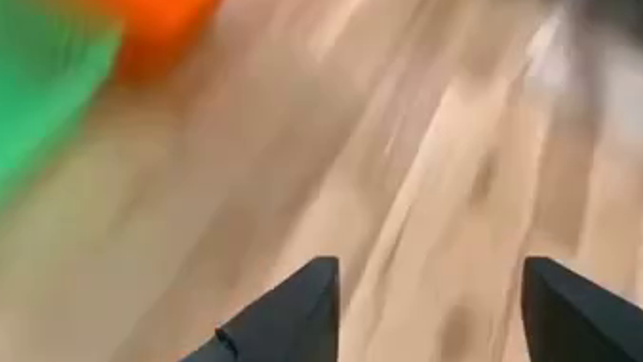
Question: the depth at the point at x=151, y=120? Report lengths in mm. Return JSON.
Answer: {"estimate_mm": 356}

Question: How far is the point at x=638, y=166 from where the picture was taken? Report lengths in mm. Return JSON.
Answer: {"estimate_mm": 472}

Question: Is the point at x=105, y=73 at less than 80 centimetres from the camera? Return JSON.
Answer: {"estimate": true}

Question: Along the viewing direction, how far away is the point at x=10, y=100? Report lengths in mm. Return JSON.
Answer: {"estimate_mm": 330}

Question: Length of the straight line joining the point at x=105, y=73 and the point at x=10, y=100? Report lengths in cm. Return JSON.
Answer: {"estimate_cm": 4.8}

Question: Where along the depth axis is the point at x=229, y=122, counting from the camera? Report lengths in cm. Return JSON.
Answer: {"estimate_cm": 37.1}

